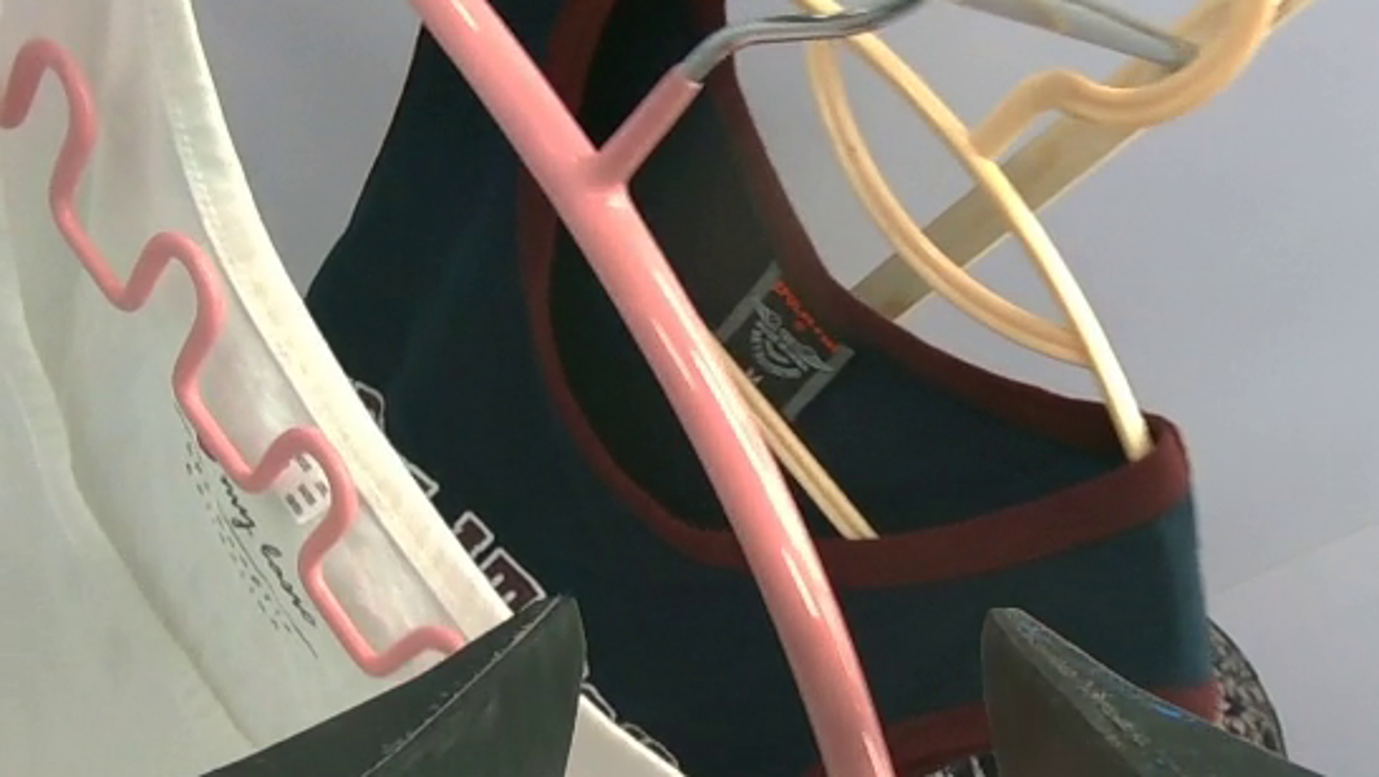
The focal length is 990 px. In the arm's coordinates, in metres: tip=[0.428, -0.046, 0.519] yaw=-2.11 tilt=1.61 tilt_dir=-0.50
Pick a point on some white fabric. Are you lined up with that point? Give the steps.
White fabric: at (160, 657)
Where the gripper would land, going straight down: (596, 747)
Error right in the picture ≈ -0.062 m
Error up in the picture ≈ 0.039 m
Picture right, in the arm's axes = (cos(yaw), sin(yaw)) = (cos(-2.11), sin(-2.11)) = (-0.513, -0.858)
Picture up, in the arm's axes = (-sin(yaw), cos(yaw)) = (0.858, -0.513)
Move = error right × picture right + error up × picture up = -0.062 × (-0.513, -0.858) + 0.039 × (0.858, -0.513) = (0.065, 0.033) m
New position = tip + move = (0.428, -0.046) + (0.065, 0.033) = (0.493, -0.013) m
Length of the move = √(0.065² + 0.033²) = 0.073 m
Lined up (within 0.02 m)? 0.073 ≥ 0.02, so no
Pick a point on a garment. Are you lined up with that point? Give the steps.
Garment: at (462, 309)
Where the gripper would land, going straight down: (596, 747)
Error right in the picture ≈ -0.028 m
Error up in the picture ≈ 0.203 m
Picture right, in the arm's axes = (cos(yaw), sin(yaw)) = (cos(-2.11), sin(-2.11)) = (-0.513, -0.858)
Picture up, in the arm's axes = (-sin(yaw), cos(yaw)) = (0.858, -0.513)
Move = error right × picture right + error up × picture up = -0.028 × (-0.513, -0.858) + 0.203 × (0.858, -0.513) = (0.189, -0.080) m
New position = tip + move = (0.428, -0.046) + (0.189, -0.080) = (0.617, -0.126) m
Length of the move = √(0.189² + (-0.080)²) = 0.205 m
Lined up (within 0.02 m)? 0.205 ≥ 0.02, so no
